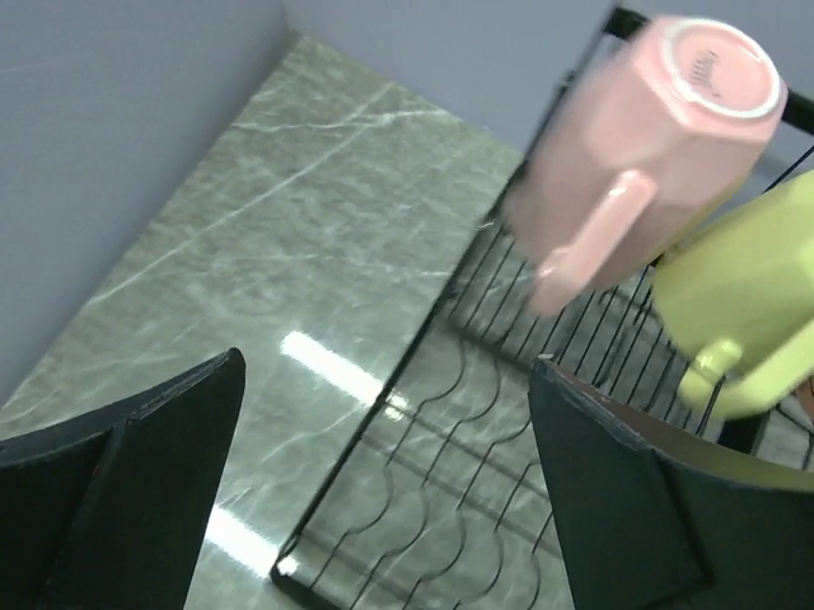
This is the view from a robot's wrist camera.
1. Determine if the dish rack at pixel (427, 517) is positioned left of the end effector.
no
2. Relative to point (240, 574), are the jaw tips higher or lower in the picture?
higher
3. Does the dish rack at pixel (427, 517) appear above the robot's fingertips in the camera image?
no
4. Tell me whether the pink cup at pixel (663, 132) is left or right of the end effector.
right
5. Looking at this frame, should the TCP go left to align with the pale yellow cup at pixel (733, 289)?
no
